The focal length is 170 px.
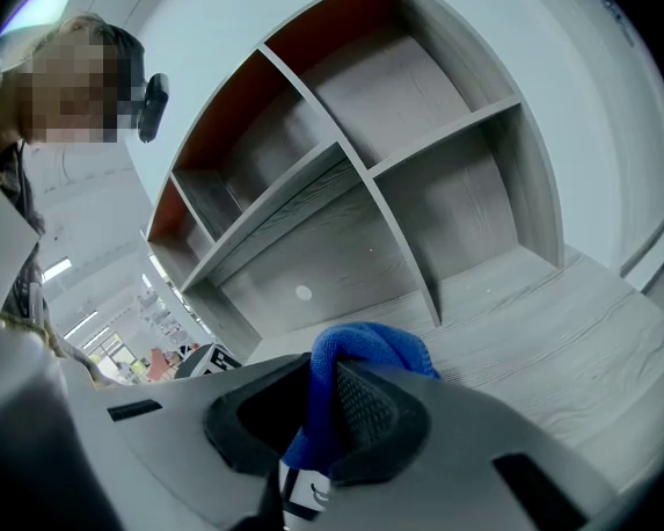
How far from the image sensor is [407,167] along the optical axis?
0.964 feet

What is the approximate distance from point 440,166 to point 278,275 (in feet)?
1.532

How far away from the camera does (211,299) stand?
0.540 m

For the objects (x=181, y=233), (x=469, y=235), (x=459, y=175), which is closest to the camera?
(x=459, y=175)

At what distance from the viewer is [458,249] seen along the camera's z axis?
33.1 centimetres

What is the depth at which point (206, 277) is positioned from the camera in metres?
0.554

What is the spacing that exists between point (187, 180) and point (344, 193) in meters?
0.356

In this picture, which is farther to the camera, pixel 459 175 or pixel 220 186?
pixel 220 186

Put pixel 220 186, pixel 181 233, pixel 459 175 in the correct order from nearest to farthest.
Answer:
pixel 459 175
pixel 220 186
pixel 181 233

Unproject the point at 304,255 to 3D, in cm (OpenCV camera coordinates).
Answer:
(-7.0, -2.5, 43.5)

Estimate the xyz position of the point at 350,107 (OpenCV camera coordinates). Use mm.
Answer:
(39, -303, 267)

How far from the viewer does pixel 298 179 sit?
10.05 inches

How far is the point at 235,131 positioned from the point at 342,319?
1.790ft

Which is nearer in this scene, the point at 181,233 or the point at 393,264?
the point at 393,264

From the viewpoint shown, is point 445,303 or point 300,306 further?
point 300,306

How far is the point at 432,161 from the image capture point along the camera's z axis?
0.276 m

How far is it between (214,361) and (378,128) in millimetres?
462

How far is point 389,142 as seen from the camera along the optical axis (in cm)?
28.3

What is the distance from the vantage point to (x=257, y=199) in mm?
253

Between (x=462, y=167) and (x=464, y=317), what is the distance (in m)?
0.271

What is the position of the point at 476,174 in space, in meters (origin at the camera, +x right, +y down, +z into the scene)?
(0.279, -0.172, 0.259)

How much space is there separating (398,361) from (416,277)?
0.190 metres

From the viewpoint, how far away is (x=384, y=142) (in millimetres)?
285
